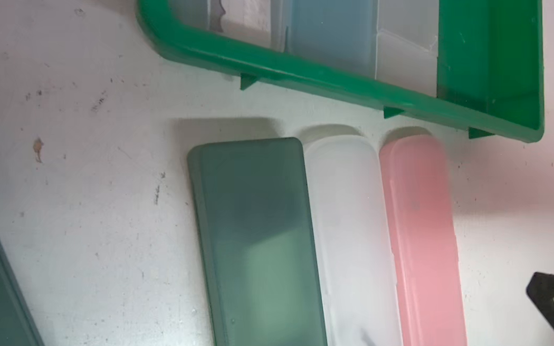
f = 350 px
| point (39,322) depth estimate | 198 millimeters |
| point (144,86) to point (185,186) straight line | 58 millimeters |
| point (156,186) distance from viewpoint | 224 millimeters |
| point (430,82) or point (235,163) farther away | point (430,82) |
| farther item, point (144,86) vs point (278,113) | point (278,113) |
